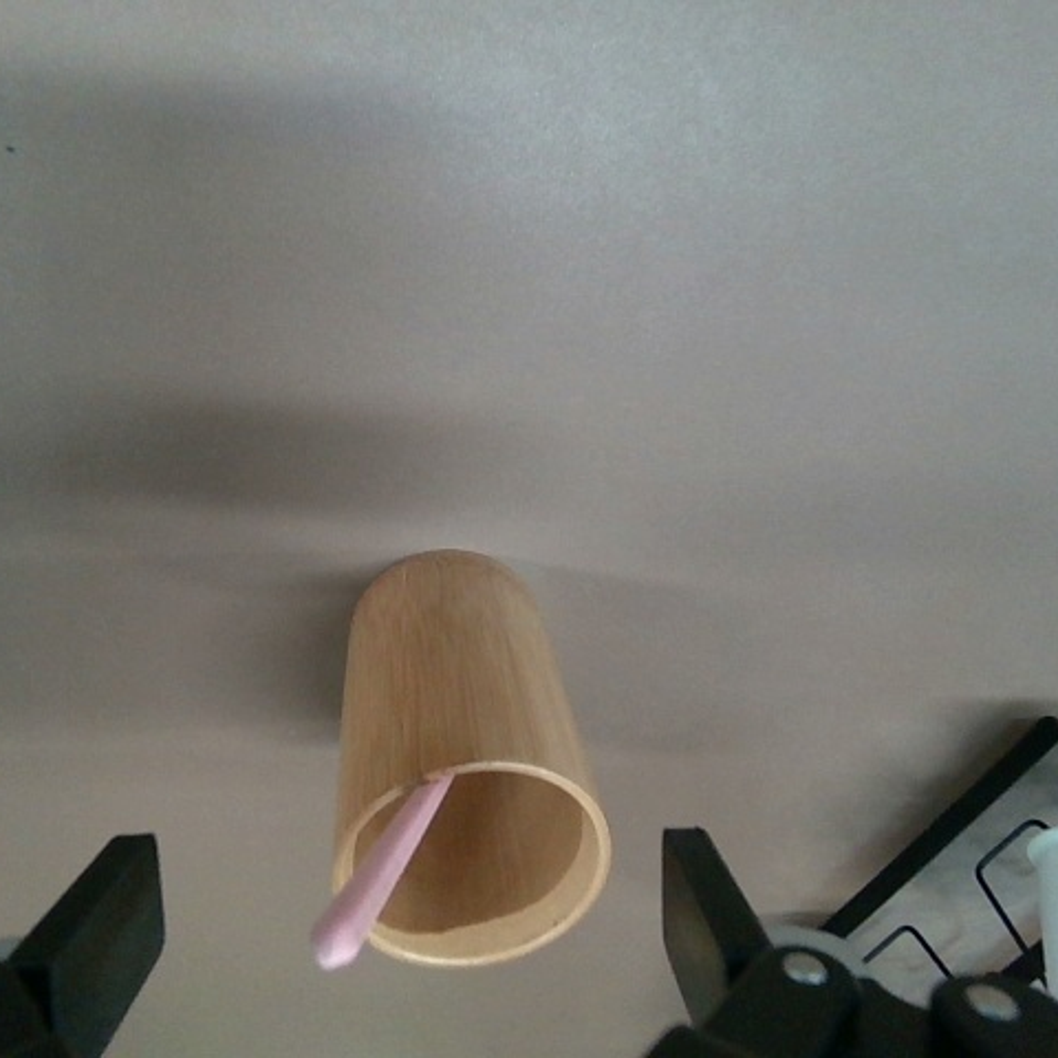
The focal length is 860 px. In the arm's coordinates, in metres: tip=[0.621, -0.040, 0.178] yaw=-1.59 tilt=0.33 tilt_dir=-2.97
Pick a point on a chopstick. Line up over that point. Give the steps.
Chopstick: at (384, 873)
Going straight down, the gripper lands at: (406, 492)
Error right in the picture ≈ -0.006 m
Error up in the picture ≈ -0.008 m
Picture right, in the arm's axes = (cos(yaw), sin(yaw)) = (cos(-1.59), sin(-1.59)) = (-0.019, -1.000)
Picture up, in the arm's axes = (-sin(yaw), cos(yaw)) = (1.000, -0.019)
Move = error right · picture right + error up · picture up = -0.006 · (-0.019, -1.000) + (-0.008) · (1.000, -0.019) = (-0.008, 0.006) m
Goal = tip + move = (0.621, -0.040) + (-0.008, 0.006) = (0.613, -0.034) m
Length of the move = √((-0.008)² + 0.006²) = 0.010 m
Lined up already (within 0.02 m)? 0.010 < 0.02, so yes
